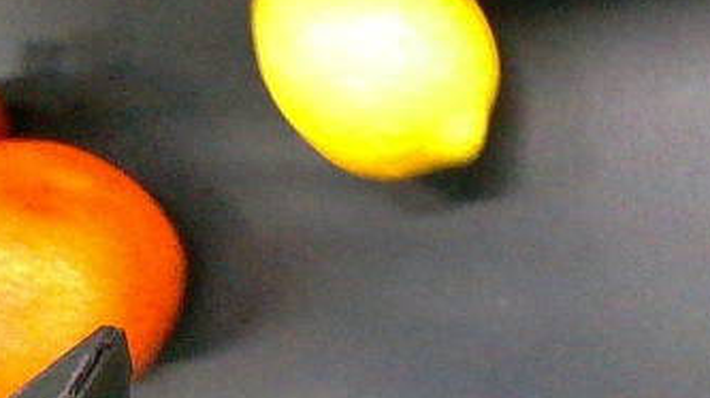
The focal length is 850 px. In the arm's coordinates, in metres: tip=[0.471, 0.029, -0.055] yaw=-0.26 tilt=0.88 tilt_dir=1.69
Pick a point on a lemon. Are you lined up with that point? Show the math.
Lemon: pixel (374, 45)
Where the gripper would land if lowered straight down: (648, 392)
Offset right in the picture ≈ -0.055 m
Offset up in the picture ≈ 0.087 m
Picture right, in the arm's axes = (cos(yaw), sin(yaw)) = (cos(-0.26), sin(-0.26)) = (0.966, -0.257)
Picture up, in the arm's axes = (-sin(yaw), cos(yaw)) = (0.257, 0.966)
Move = offset right × picture right + offset up × picture up = -0.055 × (0.966, -0.257) + 0.087 × (0.257, 0.966) = (-0.031, 0.098) m
Goal = tip + move = (0.471, 0.029) + (-0.031, 0.098) = (0.440, 0.127) m
Distance to move = √((-0.031)² + 0.098²) = 0.103 m
Lined up (within 0.02 m)? 0.103 ≥ 0.02, so no
